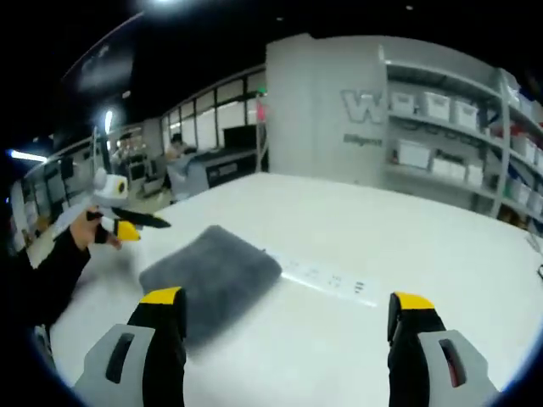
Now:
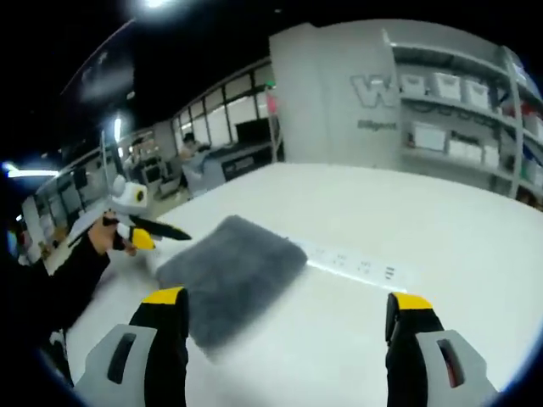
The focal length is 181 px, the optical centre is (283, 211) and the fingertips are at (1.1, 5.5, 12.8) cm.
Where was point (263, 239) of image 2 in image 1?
[242, 250]
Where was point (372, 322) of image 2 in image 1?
[348, 334]
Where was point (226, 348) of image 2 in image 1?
[205, 351]
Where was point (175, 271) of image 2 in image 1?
[158, 276]
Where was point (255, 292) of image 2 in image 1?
[232, 300]
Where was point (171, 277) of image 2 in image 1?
[155, 282]
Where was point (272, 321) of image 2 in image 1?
[248, 328]
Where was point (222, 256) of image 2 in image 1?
[204, 264]
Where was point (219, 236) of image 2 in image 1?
[200, 245]
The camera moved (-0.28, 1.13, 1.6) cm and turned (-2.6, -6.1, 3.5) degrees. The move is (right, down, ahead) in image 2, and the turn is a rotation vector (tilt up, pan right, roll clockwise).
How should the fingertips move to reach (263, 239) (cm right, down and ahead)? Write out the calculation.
Match in image 1: (242, 250)
Lens distortion: small
With the camera's turn undone = (242, 250) rotated by (2.6, 6.1, -3.5) degrees = (264, 243)
Shift in y = 243 - 239 = 4 px, too small to triangulate
Depth by eye ≈ 26.7 cm
Right of the camera = (x - centre x) × depth / focal length = (263 - 283) × 26.7 / 181 = -3.0 cm
Down from the camera = (y - centre y) × depth / focal length = (239 - 211) × 26.7 / 181 = 4.1 cm
From the fingertips = (right, down, depth) - fingertips = (-3.0, 4.1, 26.7) - (1.1, 5.5, 12.8) = (-4.1, -1.4, 13.9) cm
Between the fingers? no
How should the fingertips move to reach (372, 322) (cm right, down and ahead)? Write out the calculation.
Match in image 1: (348, 334)
Lens distortion: too large to triangulate
Depth by eye ≈ 16.5 cm
Right of the camera ≈ 10.5 cm
Down from the camera ≈ 13.1 cm
From the fingertips = (right, down, depth) - fingertips = (10.5, 13.1, 16.5) - (1.1, 5.5, 12.8) = (9.4, 7.6, 3.7) cm
Between the fingers? no
